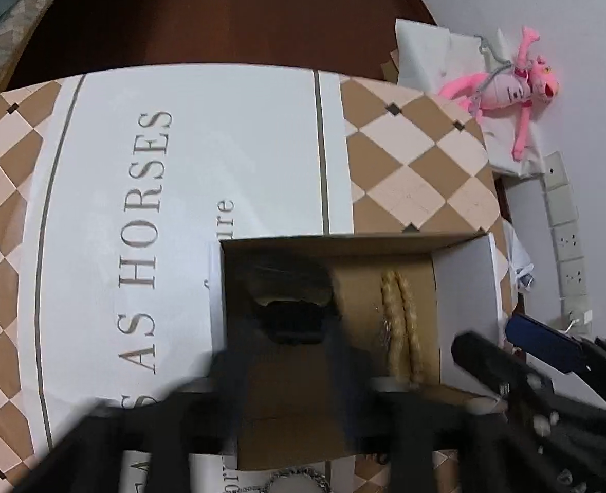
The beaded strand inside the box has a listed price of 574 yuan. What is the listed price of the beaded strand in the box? 574 yuan
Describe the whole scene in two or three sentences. An open cardboard box holding a dark object and a beaded strand sits on a surface covered with a brown and cream diamond pattern and a white printed panel. A pink plush toy lies on something white beyond it, near a wall with a row of power sockets. Dark, blurry gripper parts reach in from the bottom of the view.
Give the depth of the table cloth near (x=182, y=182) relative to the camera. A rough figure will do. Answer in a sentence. The table cloth near (x=182, y=182) sits about 22 cm away.
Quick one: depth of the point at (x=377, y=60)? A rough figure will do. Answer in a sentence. It's about 86 cm away.
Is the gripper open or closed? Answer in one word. Open
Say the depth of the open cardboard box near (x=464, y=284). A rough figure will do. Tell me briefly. Depth: 21 cm.
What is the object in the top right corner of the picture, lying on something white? A pink stuffed toy
